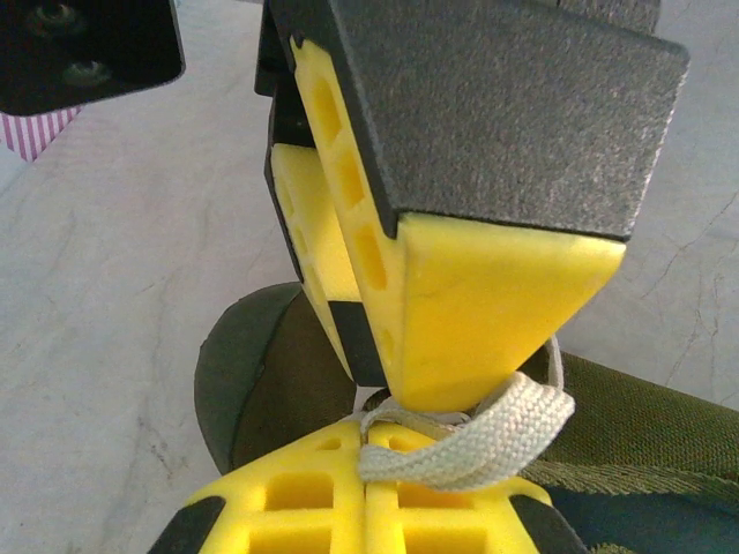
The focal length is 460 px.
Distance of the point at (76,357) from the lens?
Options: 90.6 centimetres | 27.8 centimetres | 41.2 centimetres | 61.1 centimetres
27.8 centimetres
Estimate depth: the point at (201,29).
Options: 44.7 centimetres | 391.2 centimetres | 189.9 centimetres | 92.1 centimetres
44.7 centimetres
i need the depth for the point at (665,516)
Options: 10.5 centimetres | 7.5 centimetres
10.5 centimetres
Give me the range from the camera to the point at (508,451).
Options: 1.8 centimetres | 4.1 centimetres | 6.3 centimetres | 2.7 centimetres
6.3 centimetres
